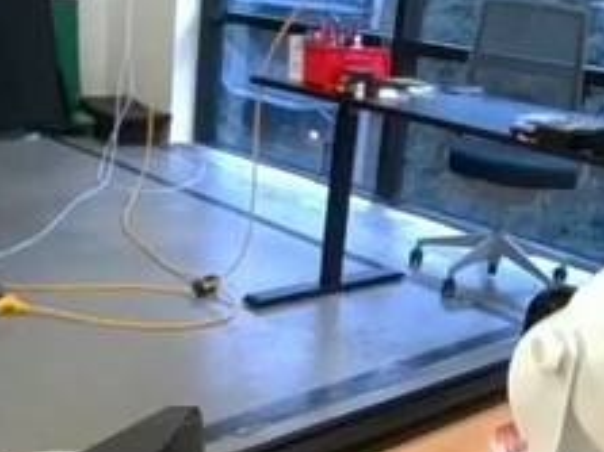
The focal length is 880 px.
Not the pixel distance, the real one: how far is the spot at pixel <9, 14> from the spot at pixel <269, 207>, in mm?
About 1948mm.
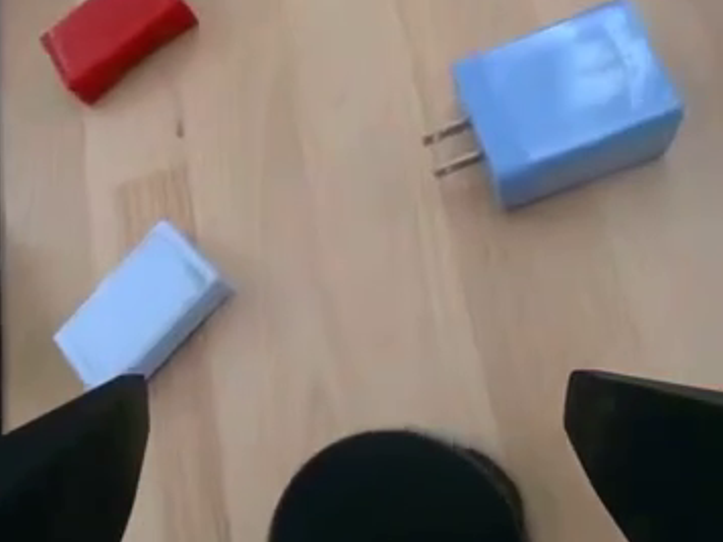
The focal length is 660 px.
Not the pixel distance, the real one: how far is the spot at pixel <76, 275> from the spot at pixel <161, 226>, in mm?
About 52mm.
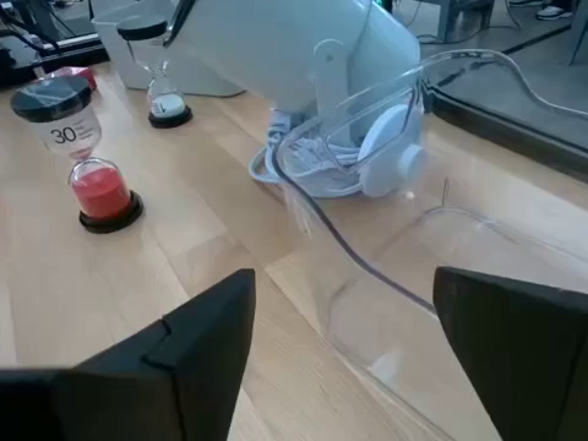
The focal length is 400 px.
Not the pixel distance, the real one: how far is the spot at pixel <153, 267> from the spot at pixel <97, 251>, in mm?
About 50mm.
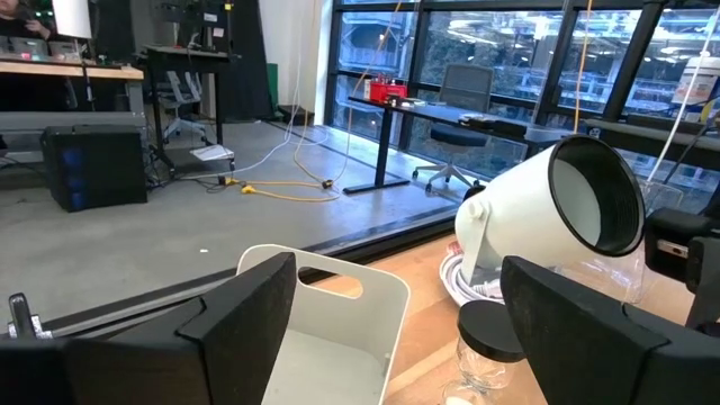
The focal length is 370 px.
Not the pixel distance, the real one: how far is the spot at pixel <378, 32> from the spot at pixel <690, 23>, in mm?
About 3035mm.
